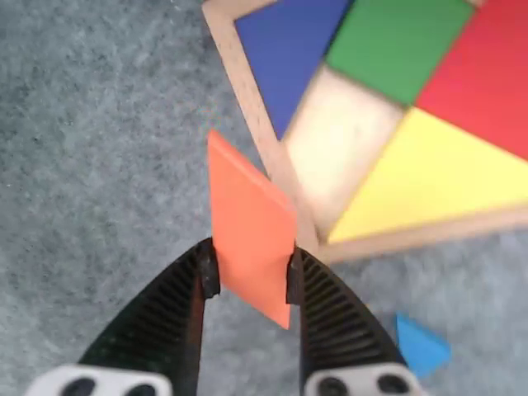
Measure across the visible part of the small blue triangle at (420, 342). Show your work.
Real size: about 3.6 cm
Edge pixels: (399, 311), (437, 367)
Apparent size = sqrt((437 - 399)^2 + (367 - 311)^2) = 68 px
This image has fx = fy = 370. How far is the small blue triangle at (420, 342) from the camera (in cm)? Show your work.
Depth = focal length * real size / apparent size = 370 * 3.6 / 68 = 19.6 cm
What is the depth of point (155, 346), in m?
0.086
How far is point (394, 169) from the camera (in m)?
0.156
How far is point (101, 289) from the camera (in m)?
0.223
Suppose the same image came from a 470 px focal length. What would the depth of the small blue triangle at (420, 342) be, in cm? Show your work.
Depth = focal length * real size / apparent size = 470 * 3.6 / 68 = 24.9 cm
